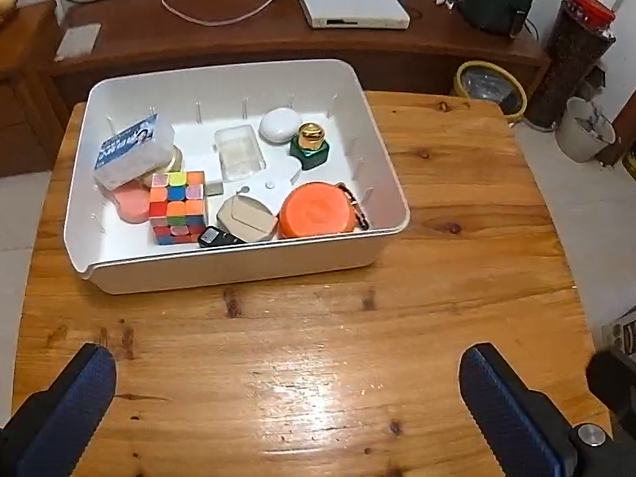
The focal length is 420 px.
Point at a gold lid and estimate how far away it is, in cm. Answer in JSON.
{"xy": [309, 142], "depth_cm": 45.5}
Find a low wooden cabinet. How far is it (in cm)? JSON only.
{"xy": [282, 35], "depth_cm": 109.8}
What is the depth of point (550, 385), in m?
0.362
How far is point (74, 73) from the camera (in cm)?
106.5
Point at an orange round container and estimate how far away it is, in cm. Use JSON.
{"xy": [316, 212], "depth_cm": 40.3}
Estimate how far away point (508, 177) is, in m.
0.505
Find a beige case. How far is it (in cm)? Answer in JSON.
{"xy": [245, 217], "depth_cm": 41.7}
